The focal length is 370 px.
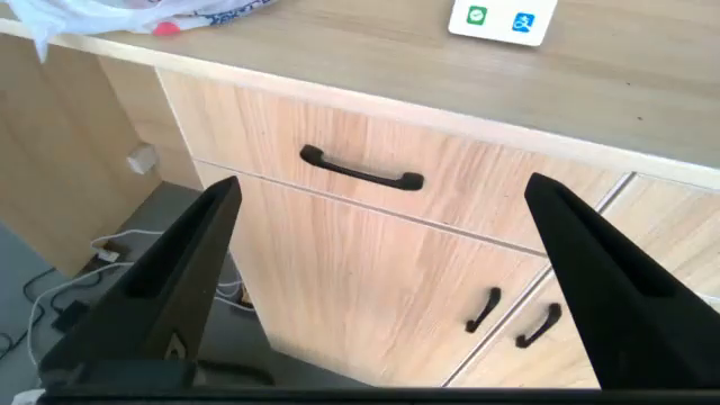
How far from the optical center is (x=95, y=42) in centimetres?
33.8

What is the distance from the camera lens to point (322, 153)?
373 mm

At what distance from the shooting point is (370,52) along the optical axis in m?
0.353

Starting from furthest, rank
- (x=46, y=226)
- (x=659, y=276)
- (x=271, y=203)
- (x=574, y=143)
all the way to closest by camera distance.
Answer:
(x=46, y=226)
(x=271, y=203)
(x=574, y=143)
(x=659, y=276)

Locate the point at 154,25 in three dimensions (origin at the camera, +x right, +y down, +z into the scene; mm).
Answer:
(-195, -169, 344)

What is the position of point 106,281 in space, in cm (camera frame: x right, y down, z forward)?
(-81.2, 25.3, 116.1)

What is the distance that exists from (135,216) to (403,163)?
4.170 ft

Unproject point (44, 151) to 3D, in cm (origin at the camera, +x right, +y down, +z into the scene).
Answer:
(-86.9, -14.3, 99.5)

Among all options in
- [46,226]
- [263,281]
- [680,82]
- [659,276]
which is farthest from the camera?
[46,226]

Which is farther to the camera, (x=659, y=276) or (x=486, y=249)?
(x=486, y=249)

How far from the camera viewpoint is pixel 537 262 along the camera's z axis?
1.359 feet

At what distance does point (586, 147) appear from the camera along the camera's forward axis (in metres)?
0.290

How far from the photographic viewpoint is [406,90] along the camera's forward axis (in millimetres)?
315

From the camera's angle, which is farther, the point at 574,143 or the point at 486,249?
the point at 486,249

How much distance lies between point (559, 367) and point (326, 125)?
0.571m

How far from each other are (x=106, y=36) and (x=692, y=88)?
0.554m

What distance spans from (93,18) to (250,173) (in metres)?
0.204

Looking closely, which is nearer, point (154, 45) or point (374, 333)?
point (154, 45)

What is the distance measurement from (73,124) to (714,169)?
1.359m

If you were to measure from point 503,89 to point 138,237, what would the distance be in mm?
1298

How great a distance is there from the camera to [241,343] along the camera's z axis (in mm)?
1077

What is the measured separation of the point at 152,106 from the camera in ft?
3.613

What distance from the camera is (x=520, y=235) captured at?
38.8 centimetres
